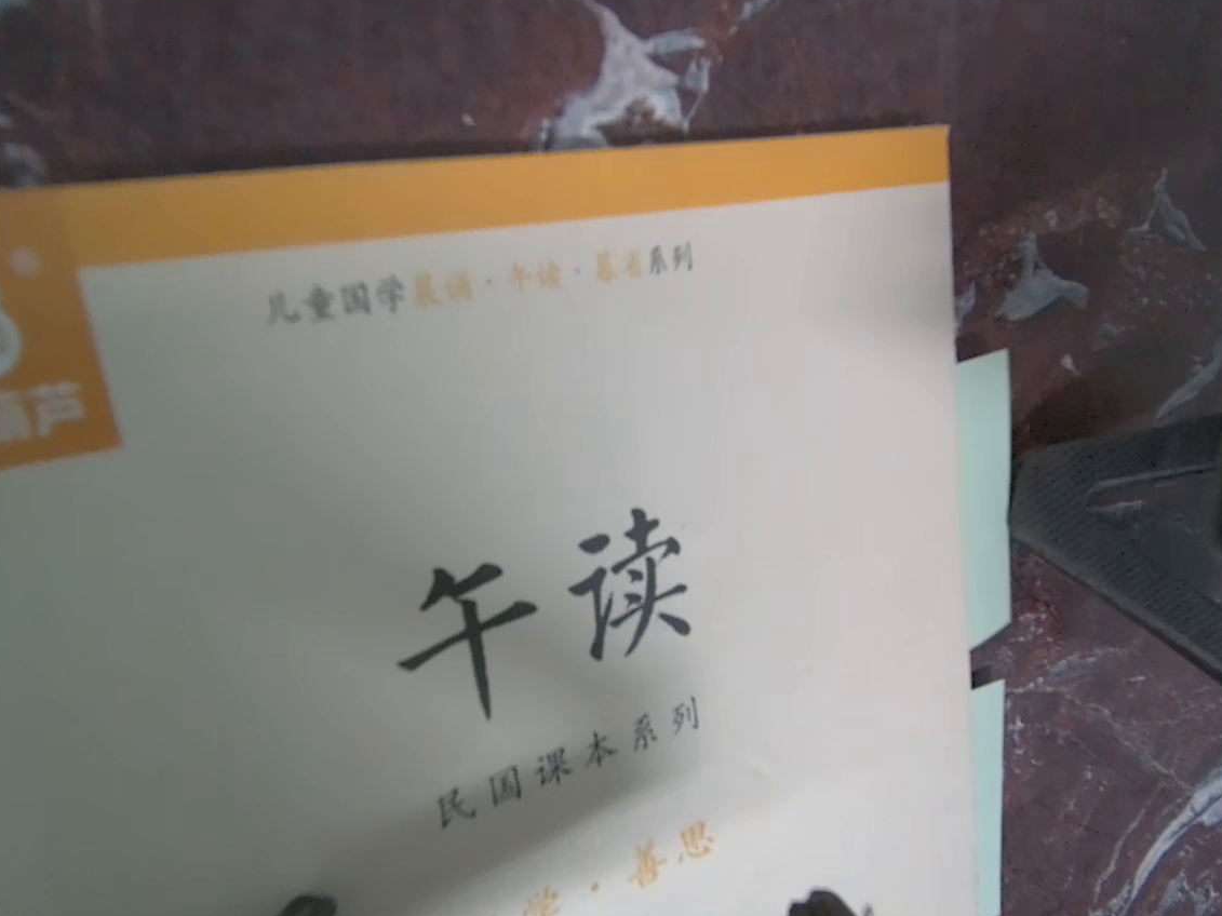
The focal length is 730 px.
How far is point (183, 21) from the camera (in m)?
0.08
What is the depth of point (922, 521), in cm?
13.3
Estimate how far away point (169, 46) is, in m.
0.08
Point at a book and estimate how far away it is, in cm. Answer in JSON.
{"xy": [358, 533], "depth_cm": 9.2}
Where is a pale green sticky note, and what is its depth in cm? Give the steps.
Pixel: (984, 375)
Edge pixels: (983, 355), (990, 638)
Size in the image = sqrt((990 - 983)^2 + (638 - 355)^2) = 283 px
Real size ≈ 5.4 cm
Depth = focal length * real size / size in the image = 730 * 5.4 / 283 = 13.9 cm
